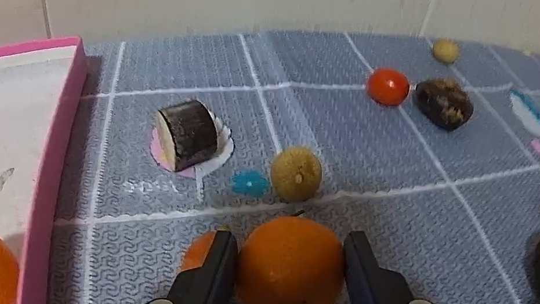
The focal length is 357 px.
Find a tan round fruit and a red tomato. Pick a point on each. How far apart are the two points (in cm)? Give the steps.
Tan round fruit: pixel (295, 172), depth ≈ 17.0 cm
Red tomato: pixel (388, 87), depth ≈ 24.7 cm
Gap in the image plane ≈ 8.7 cm
Depth gap = 24.7 - 17.0 = 7.7 cm
Straight-line distance = sqrt(gap in the image plane^2 + depth gap^2) = sqrt(8.7^2 + 7.7^2) = 11.6 cm
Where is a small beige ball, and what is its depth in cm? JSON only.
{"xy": [445, 51], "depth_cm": 32.6}
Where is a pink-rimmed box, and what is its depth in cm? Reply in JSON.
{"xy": [57, 140], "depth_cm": 16.0}
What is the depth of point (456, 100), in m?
0.242
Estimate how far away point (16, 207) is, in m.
0.143
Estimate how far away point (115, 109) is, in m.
0.211
